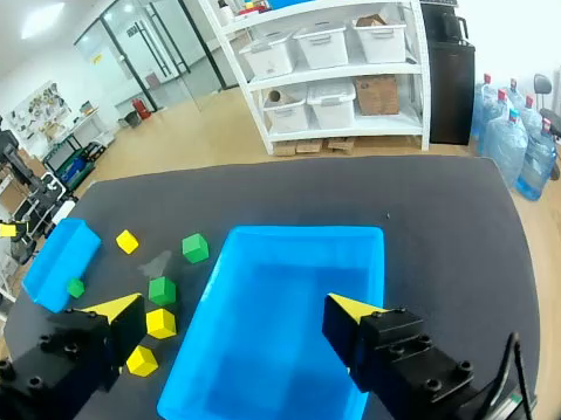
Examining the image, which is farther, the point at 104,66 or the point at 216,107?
the point at 104,66

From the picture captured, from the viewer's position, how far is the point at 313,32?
1102 mm

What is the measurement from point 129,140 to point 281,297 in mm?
4041

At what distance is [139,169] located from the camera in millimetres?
2392

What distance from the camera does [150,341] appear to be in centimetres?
28.1

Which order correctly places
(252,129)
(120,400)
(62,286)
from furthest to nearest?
1. (252,129)
2. (62,286)
3. (120,400)

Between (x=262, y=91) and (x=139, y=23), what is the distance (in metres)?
3.145

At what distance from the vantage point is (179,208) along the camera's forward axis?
46.7 cm

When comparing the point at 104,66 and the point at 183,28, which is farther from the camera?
the point at 104,66

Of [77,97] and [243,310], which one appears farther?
[77,97]

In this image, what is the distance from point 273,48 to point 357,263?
1324 mm

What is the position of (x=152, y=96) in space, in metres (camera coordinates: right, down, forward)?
(-2.207, -2.065, 3.660)

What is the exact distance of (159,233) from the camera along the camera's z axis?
43.5 cm

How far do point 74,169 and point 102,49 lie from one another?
245.3 centimetres

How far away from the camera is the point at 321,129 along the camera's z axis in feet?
4.979

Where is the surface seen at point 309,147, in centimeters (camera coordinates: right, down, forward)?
(20.2, -41.4, 162.3)

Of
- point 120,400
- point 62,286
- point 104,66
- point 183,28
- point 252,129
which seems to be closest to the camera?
point 120,400

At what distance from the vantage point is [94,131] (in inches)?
157.19

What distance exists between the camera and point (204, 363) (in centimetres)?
21.7

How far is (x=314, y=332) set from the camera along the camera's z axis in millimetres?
242

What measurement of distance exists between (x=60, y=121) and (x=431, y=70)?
20.016 ft

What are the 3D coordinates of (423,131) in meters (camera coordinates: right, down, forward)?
(0.888, -0.469, 1.278)

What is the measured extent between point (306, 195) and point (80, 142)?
5569 mm
